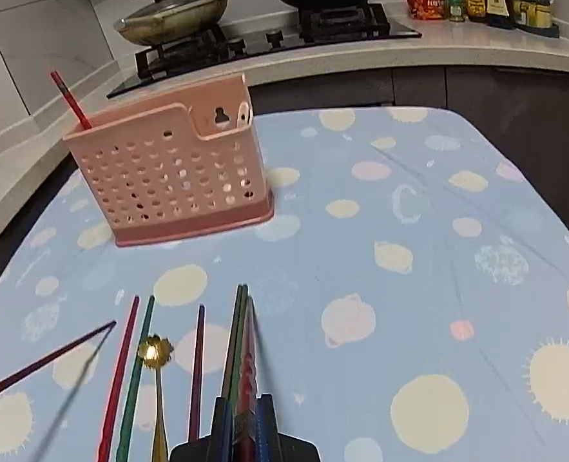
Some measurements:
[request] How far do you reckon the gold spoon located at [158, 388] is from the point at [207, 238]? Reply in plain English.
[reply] They're about 7.1 in apart.
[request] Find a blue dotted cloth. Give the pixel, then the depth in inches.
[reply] [435, 298], 11.6 in
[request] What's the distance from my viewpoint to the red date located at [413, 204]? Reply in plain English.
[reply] I don't see any red date in this image.
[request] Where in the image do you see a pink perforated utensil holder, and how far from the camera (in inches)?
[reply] [174, 172], 14.8 in
